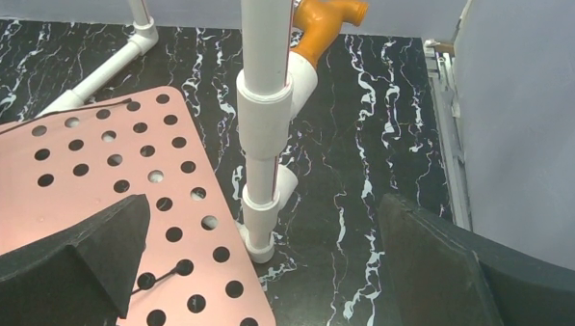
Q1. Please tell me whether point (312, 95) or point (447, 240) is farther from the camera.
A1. point (312, 95)

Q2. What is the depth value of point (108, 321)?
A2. 11.1 centimeters

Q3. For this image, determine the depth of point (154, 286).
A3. 44.9 centimeters

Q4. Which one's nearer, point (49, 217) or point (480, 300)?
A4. point (480, 300)

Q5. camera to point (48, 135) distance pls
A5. 54.7 centimeters

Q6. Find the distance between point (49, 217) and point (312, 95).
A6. 40.2 centimeters

